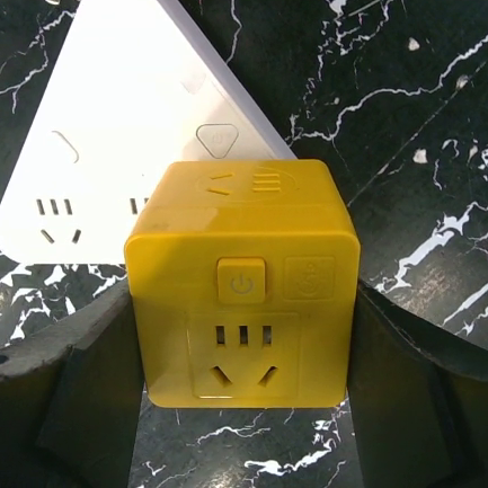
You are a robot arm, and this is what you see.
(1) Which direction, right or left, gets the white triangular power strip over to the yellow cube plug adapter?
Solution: right
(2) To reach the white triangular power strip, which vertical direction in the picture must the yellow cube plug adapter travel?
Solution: up
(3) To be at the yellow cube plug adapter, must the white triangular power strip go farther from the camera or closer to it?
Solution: closer
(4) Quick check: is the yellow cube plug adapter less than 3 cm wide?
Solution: no
